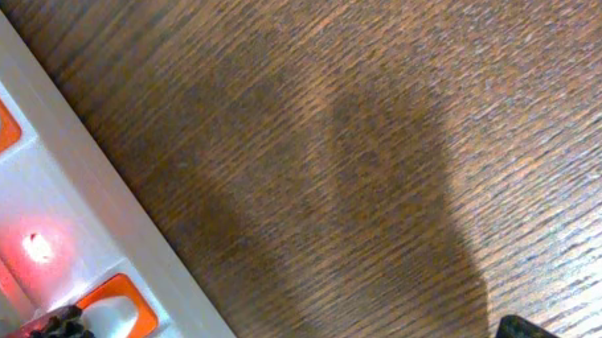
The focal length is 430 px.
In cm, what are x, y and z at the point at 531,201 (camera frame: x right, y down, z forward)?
(5.1, 0.7, 9.6)

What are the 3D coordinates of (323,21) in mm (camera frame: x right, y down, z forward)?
(5, -34, 100)

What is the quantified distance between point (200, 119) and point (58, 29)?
0.046 metres

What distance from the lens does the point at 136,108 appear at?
4.40 inches

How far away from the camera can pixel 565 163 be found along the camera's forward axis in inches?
3.69

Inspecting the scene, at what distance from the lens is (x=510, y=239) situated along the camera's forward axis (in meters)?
0.099

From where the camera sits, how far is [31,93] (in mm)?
101

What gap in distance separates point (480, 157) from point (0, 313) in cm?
10.5

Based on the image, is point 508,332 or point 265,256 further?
point 265,256

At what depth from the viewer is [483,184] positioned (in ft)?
0.322

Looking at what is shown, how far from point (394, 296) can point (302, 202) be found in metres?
0.033

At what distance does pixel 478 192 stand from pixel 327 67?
4.5 centimetres

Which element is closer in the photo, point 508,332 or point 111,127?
point 508,332

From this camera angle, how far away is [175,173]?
0.113m

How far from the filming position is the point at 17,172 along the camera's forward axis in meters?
0.095

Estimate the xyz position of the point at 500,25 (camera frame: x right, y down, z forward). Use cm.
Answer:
(4.2, -3.0, 9.2)

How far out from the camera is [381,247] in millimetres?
105

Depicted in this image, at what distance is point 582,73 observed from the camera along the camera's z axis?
0.091m

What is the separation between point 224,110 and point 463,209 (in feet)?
0.205

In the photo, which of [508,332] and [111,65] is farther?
[111,65]

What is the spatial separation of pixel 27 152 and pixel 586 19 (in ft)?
0.405
